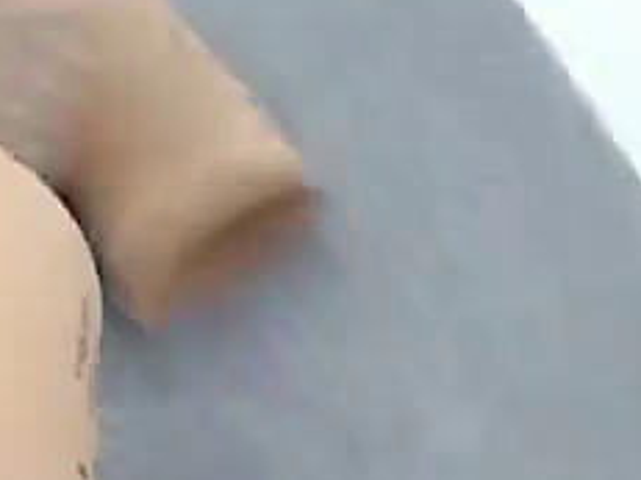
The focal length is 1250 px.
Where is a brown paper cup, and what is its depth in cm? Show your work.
Position in the image: (184, 184)
Edge pixels: (89, 79), (245, 274)
Apparent span = √((245 - 89)² + (274 - 79)²) = 250 px
Actual span ≈ 8.2 cm
Depth = focal length × actual span / apparent span = 1250 × 8.2 / 250 = 41.0 cm
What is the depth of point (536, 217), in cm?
46.6
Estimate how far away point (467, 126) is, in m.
0.471
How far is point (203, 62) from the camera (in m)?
0.422
